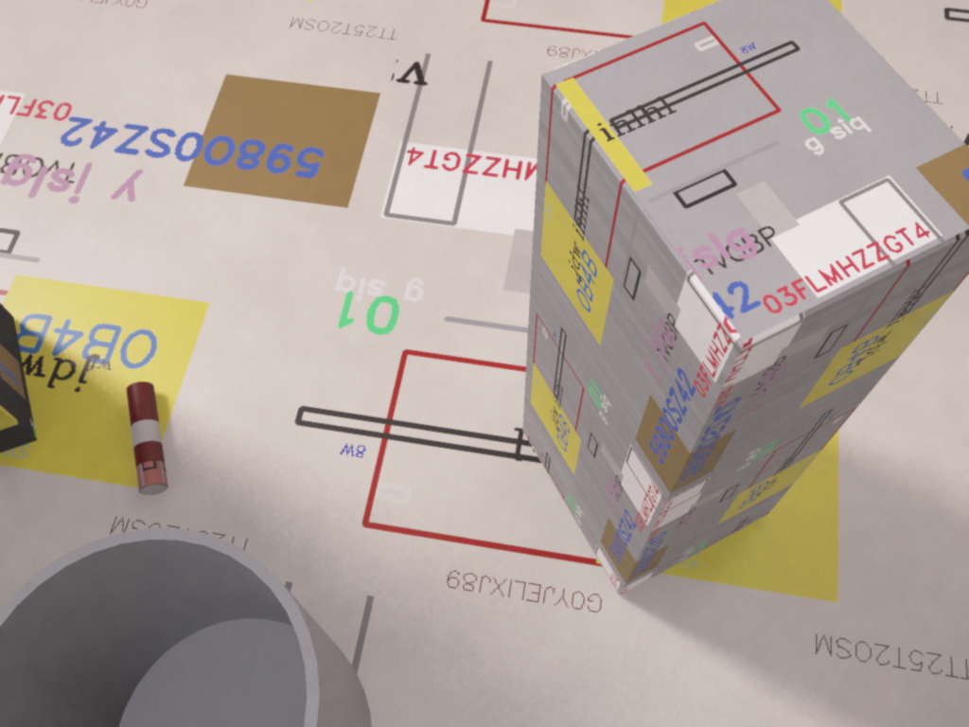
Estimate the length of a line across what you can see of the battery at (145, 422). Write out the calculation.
Actual size ≈ 4.5 cm
Edges: (140, 381), (154, 494)
Size in the image = √((154 − 140)² + (494 − 381)²) = 114 px
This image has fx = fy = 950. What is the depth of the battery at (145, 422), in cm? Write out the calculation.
Depth = focal length × actual size ÷ size in the image = 950 × 4.5 ÷ 114 = 37.5 cm
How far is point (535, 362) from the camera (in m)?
0.303
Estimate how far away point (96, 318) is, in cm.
39.3
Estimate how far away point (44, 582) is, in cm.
24.0
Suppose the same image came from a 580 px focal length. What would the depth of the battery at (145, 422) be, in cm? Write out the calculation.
Depth = focal length × actual size ÷ size in the image = 580 × 4.5 ÷ 114 = 22.9 cm
